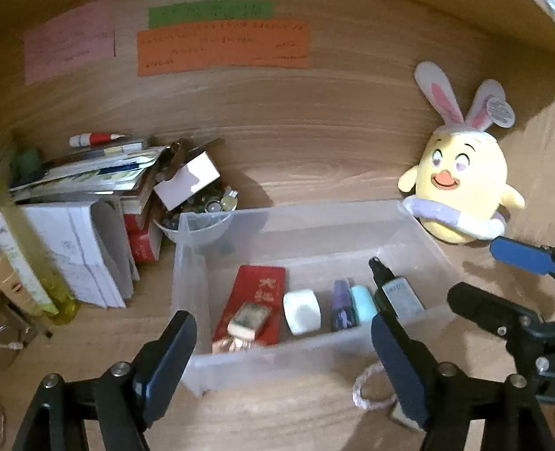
The point at (301, 22) has a depth from the camera of 0.26 m.
Of the point at (293, 120) and the point at (156, 206), the one in front from the camera's view is the point at (156, 206).
The distance between the lens and the point at (120, 162) is 0.23 m.
From where the picture was taken, the point at (58, 209) is about 0.18 m away.
The distance between the lens and the point at (153, 381) is 0.07 m.
A string stretched from the point at (120, 162) to the point at (301, 22) would measure 0.27 m.
In this image, the depth of the point at (481, 131) is roughly 0.30 m.
